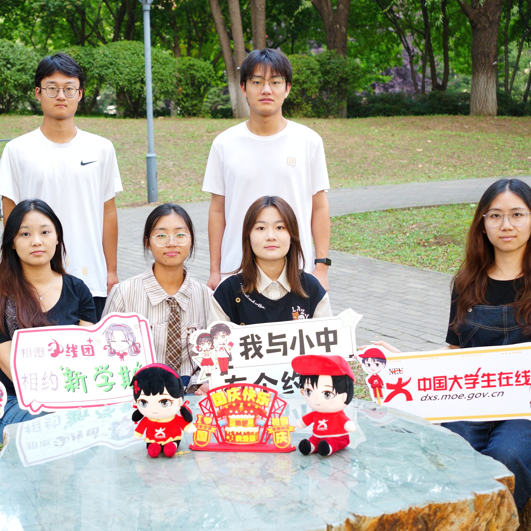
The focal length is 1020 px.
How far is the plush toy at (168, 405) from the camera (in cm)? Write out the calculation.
Edges: (161, 363), (166, 456)
True size ≈ 25.2 cm
Size in the image = √((166 - 161)² + (456 - 363)²) = 93 px
Depth = focal length × true size / size in the image = 1020 × 25.2 / 93 = 276.4 cm
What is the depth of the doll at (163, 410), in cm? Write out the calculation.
Edges: (146, 365), (171, 456)
True size ≈ 25.5 cm
Size in the image = √((171 - 146)² + (456 - 365)²) = 94 px
Depth = focal length × true size / size in the image = 1020 × 25.5 / 94 = 276.7 cm
